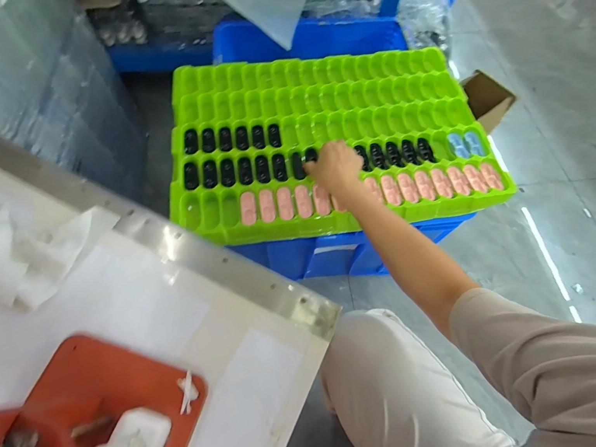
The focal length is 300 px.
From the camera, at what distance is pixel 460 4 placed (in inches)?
53.65

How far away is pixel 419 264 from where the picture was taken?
37.9cm

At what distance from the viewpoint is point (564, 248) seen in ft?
2.949

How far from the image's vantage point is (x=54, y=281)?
0.295m

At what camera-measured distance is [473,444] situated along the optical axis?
38.1 cm

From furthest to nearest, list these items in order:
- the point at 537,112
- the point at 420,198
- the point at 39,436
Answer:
the point at 537,112 → the point at 420,198 → the point at 39,436

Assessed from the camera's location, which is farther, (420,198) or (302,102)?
(302,102)

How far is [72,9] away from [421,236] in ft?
2.827

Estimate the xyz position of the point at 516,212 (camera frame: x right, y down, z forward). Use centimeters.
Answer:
(71.3, -3.8, 97.0)

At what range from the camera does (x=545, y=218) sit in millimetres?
954

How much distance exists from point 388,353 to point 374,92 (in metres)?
0.509

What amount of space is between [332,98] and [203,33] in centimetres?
46.1

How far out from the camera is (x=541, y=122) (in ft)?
3.690

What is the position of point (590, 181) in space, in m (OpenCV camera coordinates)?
(0.967, -0.138, 0.984)

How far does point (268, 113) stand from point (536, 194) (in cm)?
95.4

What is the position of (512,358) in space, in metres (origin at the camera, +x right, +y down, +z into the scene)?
(0.175, 0.110, 0.242)

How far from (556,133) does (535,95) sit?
0.607 feet

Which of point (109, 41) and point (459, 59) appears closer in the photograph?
point (109, 41)

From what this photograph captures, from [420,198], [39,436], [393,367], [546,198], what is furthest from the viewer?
[546,198]

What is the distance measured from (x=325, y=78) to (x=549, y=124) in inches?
39.11

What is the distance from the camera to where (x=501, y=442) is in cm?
39.8

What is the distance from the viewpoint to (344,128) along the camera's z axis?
0.600m
